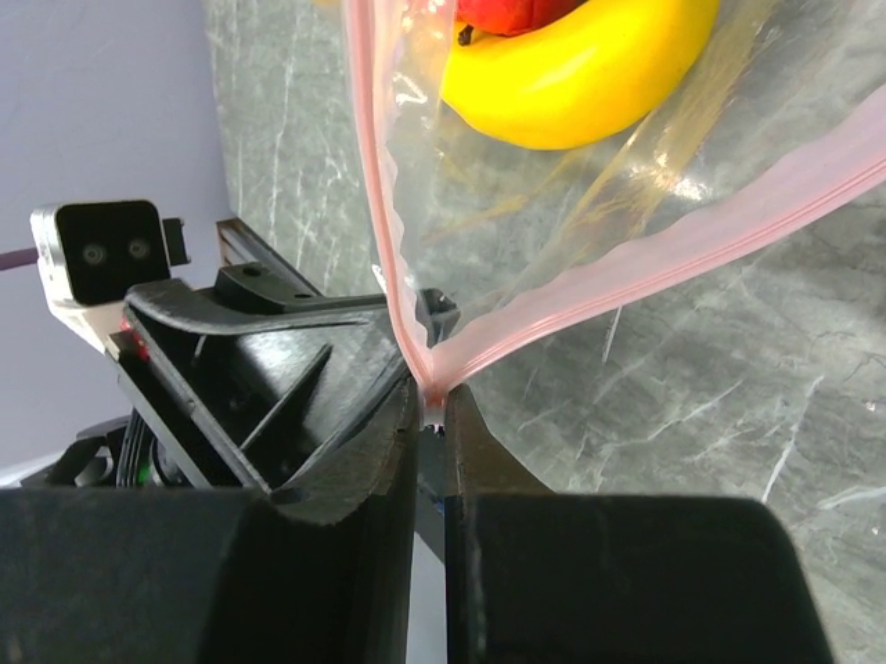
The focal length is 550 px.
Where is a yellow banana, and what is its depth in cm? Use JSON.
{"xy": [561, 86], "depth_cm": 16.7}
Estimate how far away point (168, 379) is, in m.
0.191
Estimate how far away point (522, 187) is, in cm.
25.4
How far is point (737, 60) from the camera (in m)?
0.168
